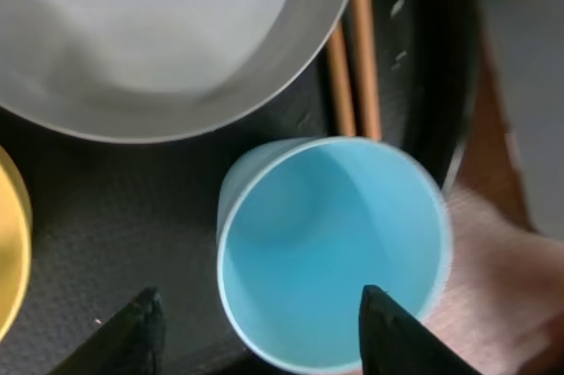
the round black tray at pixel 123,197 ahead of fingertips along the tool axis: 9.8 centimeters
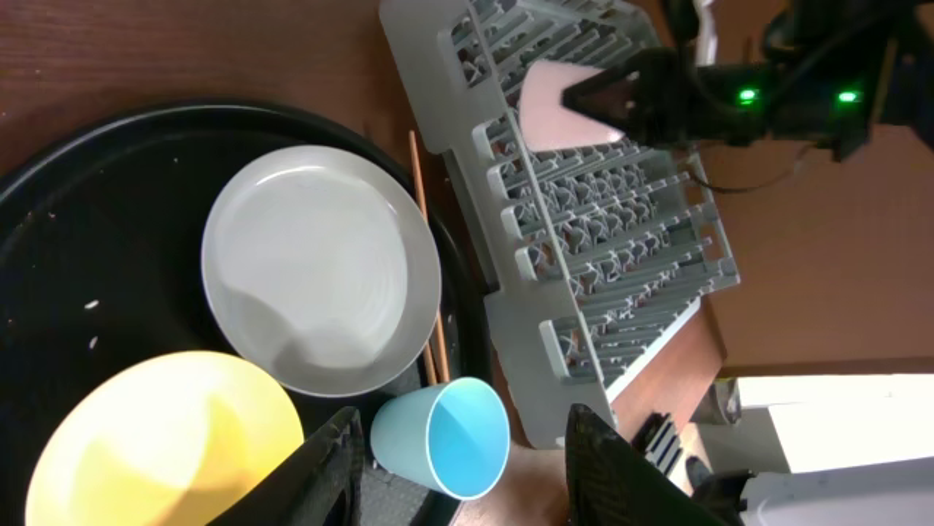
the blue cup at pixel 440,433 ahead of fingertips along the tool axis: 20.2 centimeters
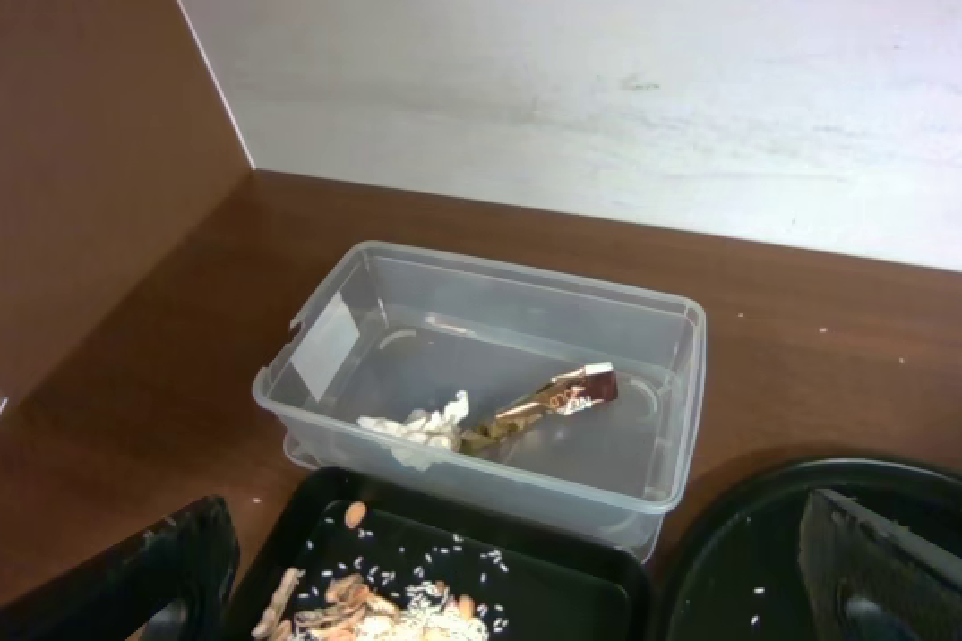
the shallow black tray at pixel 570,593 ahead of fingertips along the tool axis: 21.8 centimeters
